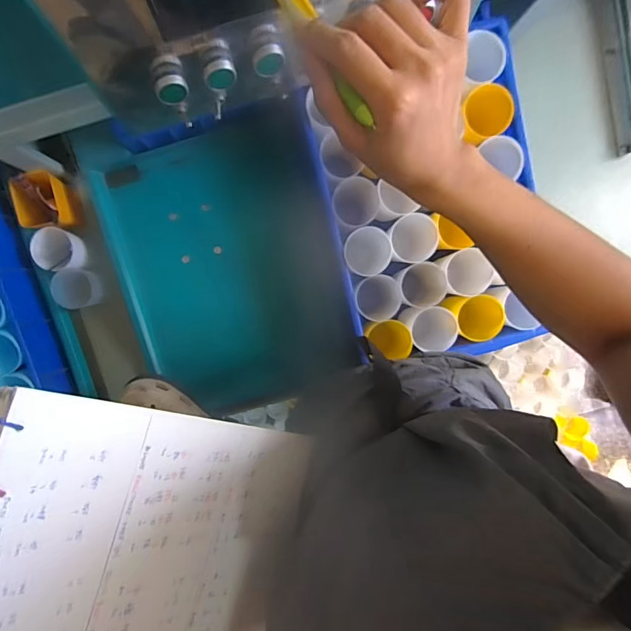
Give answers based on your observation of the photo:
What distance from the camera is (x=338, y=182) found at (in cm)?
57.6

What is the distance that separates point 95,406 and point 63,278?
0.45 meters

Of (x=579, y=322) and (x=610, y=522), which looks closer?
(x=610, y=522)

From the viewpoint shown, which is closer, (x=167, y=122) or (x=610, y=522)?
(x=610, y=522)

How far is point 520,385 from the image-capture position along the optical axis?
1.14 metres

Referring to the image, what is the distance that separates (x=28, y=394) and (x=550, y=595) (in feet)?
0.91

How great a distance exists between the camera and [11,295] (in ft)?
1.86

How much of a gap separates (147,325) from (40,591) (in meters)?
0.45

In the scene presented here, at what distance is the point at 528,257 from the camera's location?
0.34m

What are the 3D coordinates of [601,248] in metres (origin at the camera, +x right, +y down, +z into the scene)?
(0.202, -0.046, 0.327)

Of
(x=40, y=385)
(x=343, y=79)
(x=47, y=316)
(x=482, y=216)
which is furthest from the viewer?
(x=47, y=316)

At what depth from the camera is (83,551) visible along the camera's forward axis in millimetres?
259

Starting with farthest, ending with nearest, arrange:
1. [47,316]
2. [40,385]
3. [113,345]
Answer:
[113,345], [47,316], [40,385]

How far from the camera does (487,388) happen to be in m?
0.49

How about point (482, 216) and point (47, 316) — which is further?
point (47, 316)

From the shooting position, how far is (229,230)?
0.67 m

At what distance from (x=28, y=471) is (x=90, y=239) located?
0.58 m

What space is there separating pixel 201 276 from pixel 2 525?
491 millimetres

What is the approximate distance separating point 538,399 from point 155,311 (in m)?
0.97

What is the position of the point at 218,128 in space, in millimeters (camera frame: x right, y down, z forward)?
(-147, -273, 643)

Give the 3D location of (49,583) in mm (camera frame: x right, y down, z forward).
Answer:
(-170, 171, 244)

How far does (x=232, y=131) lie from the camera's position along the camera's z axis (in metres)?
0.64

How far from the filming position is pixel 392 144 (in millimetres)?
289
